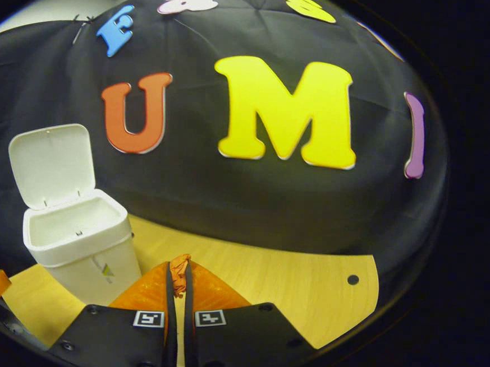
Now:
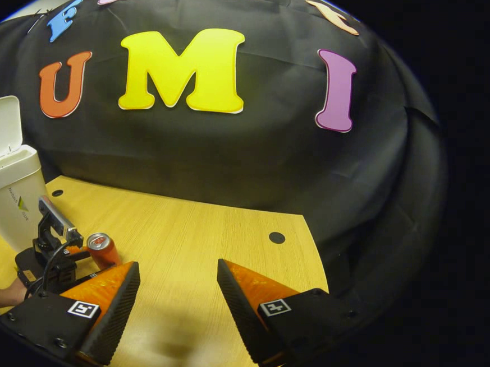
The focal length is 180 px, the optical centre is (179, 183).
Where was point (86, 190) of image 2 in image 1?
[161, 235]
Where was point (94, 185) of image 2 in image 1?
[173, 230]
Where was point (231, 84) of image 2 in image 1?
[346, 136]
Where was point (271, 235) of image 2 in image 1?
[349, 278]
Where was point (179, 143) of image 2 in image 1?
[287, 198]
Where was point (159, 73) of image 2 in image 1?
[270, 114]
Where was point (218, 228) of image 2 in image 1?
[308, 279]
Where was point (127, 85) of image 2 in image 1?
[230, 126]
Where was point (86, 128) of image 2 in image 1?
[172, 170]
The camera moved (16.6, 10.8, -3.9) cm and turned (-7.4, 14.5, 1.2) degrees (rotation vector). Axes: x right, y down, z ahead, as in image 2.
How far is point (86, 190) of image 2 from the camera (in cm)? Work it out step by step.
In image 1: (161, 235)
Lens distortion: too large to triangulate
Estimated depth ≈ 64.2 cm
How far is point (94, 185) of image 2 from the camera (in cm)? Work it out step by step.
In image 1: (173, 230)
Lens distortion: too large to triangulate
Estimated depth ≈ 68.1 cm
